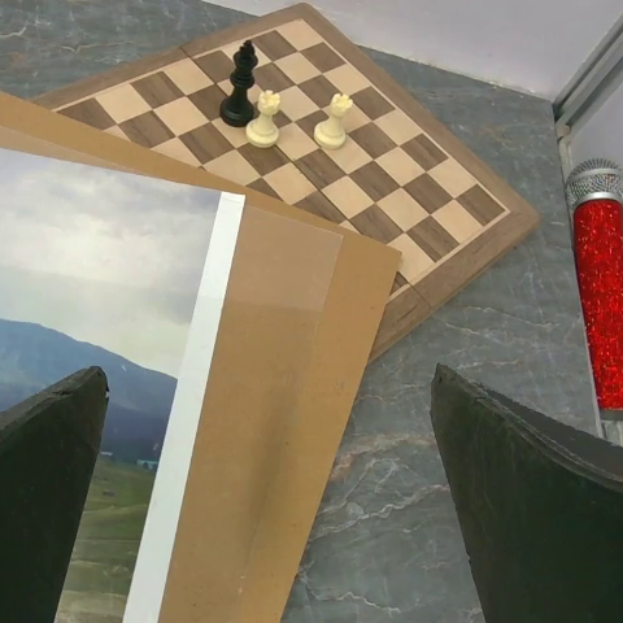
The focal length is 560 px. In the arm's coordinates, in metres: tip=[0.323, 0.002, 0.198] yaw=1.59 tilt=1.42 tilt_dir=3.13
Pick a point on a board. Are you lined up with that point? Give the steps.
Board: pixel (401, 184)
Where the gripper would land if it went straight down: (208, 504)
Gap right in the image ≈ 0.131 m
Gap up in the image ≈ 0.234 m
Image right, in the arm's axes = (cos(yaw), sin(yaw)) = (cos(1.59), sin(1.59)) = (-0.019, 1.000)
Image up, in the arm's axes = (-sin(yaw), cos(yaw)) = (-1.000, -0.019)
Move = gap right × image right + gap up × image up = 0.131 × (-0.019, 1.000) + 0.234 × (-1.000, -0.019) = (-0.236, 0.127) m
New position = tip + move = (0.323, 0.002) + (-0.236, 0.127) = (0.087, 0.129) m
Distance to move = √((-0.236)² + 0.127²) = 0.268 m
Lined up (within 0.02 m)? 0.268 ≥ 0.02, so no
